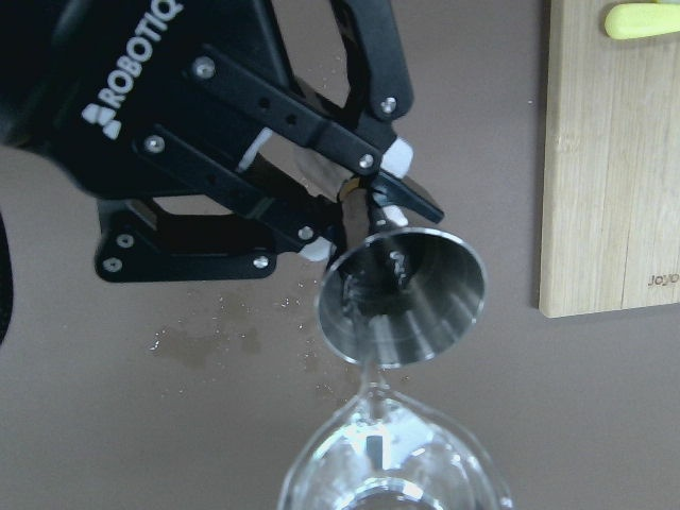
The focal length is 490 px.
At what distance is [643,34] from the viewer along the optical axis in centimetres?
33.4

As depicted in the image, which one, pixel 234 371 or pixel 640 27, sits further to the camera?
pixel 234 371

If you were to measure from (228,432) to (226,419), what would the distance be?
0.60 inches

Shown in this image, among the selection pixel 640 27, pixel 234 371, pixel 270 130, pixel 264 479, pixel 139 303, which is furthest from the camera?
pixel 264 479

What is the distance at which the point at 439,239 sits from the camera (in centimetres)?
14.3

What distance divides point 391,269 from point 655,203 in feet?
1.069

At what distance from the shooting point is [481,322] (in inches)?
16.73

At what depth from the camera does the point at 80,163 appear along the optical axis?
138 millimetres

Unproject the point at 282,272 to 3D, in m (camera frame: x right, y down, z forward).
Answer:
(-0.048, 0.015, 0.396)

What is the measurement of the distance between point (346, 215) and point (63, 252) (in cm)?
30.7

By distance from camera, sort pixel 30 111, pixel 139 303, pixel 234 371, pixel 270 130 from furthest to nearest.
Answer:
pixel 234 371 → pixel 139 303 → pixel 270 130 → pixel 30 111

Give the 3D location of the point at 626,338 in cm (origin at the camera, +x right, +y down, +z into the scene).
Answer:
(25.6, 7.7, 44.1)

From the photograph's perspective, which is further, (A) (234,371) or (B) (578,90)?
(A) (234,371)

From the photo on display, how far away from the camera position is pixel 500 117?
1.211 ft

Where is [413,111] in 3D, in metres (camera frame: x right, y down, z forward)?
(0.054, -0.105, 0.363)

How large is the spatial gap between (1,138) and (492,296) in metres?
0.372

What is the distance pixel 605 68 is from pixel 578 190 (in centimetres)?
8.8

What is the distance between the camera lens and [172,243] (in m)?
0.167

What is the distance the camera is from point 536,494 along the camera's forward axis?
494 mm

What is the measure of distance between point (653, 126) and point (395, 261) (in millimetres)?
315

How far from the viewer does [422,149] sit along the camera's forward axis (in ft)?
1.222

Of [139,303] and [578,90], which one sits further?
[139,303]

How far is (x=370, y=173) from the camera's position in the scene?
16.7 cm
